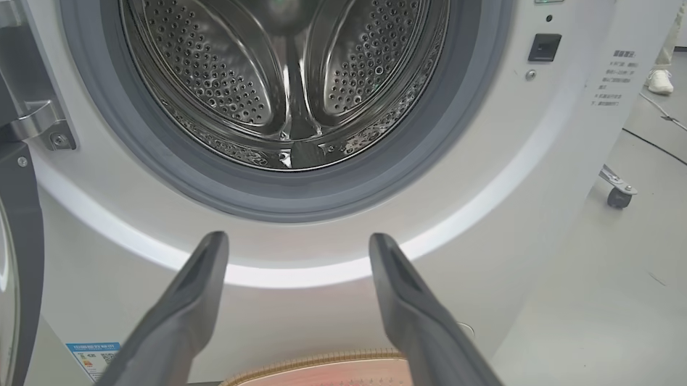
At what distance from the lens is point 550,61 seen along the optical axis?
0.932 ft

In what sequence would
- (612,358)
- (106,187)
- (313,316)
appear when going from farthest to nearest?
(612,358)
(313,316)
(106,187)

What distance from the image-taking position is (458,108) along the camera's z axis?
0.295 metres

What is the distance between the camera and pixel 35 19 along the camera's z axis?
201mm

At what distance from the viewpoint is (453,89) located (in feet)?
0.954

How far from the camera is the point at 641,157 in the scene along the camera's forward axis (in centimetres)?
109.7

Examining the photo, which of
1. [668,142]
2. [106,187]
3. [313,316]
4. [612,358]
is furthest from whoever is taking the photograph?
[668,142]

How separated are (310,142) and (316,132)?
0.037ft

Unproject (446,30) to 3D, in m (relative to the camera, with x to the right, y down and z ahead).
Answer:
(0.080, -0.127, 0.283)

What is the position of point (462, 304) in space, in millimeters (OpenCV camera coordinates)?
(138, 131, 437)

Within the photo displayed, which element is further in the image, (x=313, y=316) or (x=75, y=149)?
(x=313, y=316)

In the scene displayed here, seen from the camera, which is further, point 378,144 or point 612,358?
point 612,358

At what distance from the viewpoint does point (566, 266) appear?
733 millimetres

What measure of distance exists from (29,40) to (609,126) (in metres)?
0.440

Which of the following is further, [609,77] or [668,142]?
[668,142]

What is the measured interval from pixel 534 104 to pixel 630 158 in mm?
1028

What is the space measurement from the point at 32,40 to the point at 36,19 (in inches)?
0.57

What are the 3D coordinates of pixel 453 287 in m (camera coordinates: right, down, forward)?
(0.119, 0.104, 0.411)

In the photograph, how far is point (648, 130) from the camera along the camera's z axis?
4.069ft

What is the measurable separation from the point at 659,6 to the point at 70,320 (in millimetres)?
588

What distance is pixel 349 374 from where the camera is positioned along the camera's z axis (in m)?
0.404

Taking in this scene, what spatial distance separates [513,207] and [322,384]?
0.902 ft

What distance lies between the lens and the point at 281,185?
1.114 ft
